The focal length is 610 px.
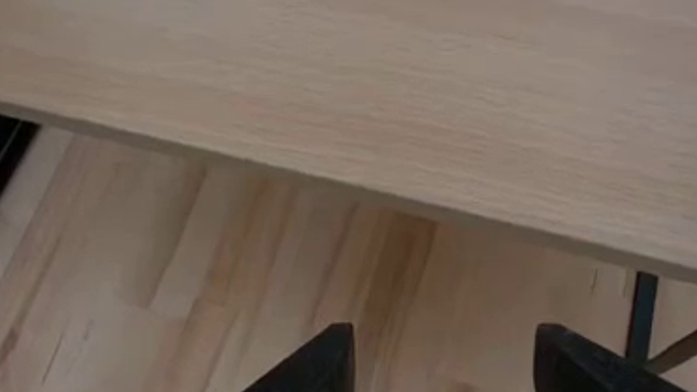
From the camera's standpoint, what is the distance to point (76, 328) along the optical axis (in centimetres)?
34.5

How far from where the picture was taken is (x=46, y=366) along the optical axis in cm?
33.6

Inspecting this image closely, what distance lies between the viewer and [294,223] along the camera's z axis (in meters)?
0.360

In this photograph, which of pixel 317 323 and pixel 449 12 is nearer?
pixel 449 12

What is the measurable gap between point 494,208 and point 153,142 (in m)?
0.120

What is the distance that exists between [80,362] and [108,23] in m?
0.188

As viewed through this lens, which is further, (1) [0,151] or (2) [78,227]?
(1) [0,151]

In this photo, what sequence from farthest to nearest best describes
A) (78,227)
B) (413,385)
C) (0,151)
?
(0,151) → (78,227) → (413,385)

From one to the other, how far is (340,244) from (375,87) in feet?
0.489

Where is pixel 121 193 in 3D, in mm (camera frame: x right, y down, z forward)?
(-136, -1, 380)

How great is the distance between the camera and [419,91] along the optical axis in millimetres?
216

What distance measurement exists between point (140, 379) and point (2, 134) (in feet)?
0.609

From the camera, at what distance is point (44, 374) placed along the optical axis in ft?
1.098

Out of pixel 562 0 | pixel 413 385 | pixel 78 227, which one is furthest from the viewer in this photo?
pixel 78 227

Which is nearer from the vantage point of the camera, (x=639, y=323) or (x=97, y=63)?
(x=97, y=63)

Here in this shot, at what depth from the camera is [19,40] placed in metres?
0.244

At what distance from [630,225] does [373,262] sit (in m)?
0.178

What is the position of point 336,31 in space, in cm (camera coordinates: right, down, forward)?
(-0.4, -6.0, 23.2)

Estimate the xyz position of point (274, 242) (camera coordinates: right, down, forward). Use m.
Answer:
(-0.042, 0.027, 0.356)

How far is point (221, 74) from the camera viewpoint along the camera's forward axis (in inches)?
8.95

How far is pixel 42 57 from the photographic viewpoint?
0.239m

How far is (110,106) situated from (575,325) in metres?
0.247

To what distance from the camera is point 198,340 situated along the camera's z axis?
0.334 meters
